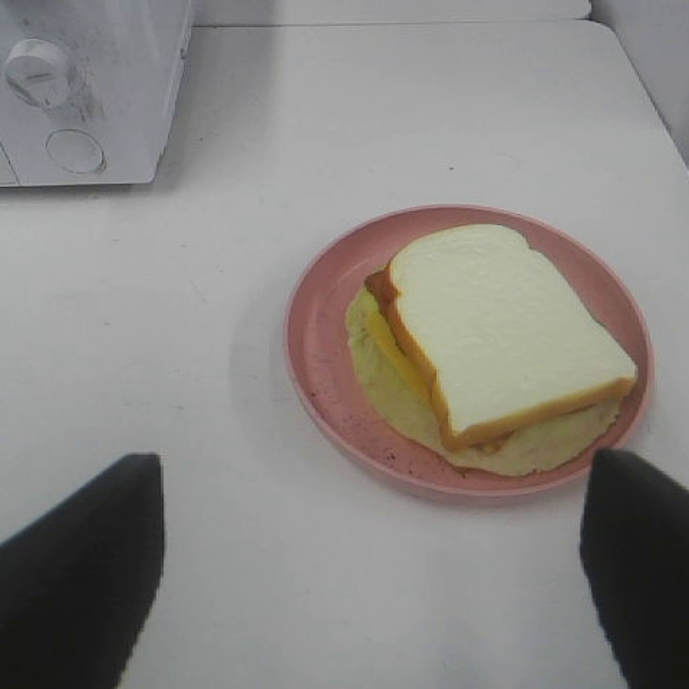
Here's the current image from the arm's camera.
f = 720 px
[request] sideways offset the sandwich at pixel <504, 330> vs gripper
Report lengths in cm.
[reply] right by 7.5
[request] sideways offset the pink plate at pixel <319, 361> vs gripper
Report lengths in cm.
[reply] left by 2.7
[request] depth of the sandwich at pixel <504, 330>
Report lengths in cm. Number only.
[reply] 38.5
